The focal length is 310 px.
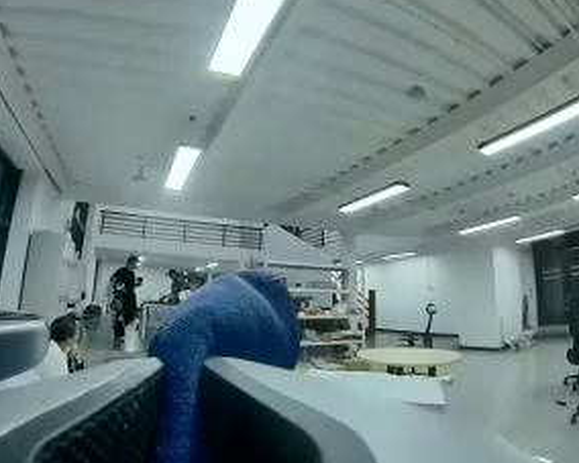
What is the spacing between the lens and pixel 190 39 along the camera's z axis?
1672mm

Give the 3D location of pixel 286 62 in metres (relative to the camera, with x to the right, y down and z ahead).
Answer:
(0.031, -1.171, 2.001)

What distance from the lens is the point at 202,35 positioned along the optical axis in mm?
1658

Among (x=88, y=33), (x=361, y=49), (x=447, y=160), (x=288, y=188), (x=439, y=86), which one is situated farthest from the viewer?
(x=288, y=188)

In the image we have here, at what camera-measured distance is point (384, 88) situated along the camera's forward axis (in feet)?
7.83

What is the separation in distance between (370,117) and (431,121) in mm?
636

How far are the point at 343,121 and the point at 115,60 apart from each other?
204.8cm

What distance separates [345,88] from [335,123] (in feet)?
1.71

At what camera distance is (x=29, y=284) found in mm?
2488

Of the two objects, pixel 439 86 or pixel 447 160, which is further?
pixel 447 160

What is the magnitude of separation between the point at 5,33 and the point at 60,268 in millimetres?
2433

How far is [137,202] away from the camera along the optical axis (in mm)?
4153

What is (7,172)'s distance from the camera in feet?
8.11

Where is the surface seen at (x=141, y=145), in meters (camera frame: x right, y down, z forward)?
(-1.572, -0.945, 2.970)

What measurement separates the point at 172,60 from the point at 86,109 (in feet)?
3.48

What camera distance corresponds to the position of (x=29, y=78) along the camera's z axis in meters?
1.64

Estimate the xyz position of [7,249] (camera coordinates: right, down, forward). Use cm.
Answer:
(-304.1, 26.9, 241.9)

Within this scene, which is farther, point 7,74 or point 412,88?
point 412,88

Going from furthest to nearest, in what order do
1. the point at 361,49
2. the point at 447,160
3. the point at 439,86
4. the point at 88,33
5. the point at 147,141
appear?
the point at 447,160 → the point at 147,141 → the point at 439,86 → the point at 361,49 → the point at 88,33

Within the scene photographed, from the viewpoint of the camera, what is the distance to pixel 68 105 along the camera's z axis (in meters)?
2.07

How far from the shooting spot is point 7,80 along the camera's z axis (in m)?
1.46

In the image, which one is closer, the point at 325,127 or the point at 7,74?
the point at 7,74

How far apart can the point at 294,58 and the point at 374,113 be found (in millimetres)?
1042
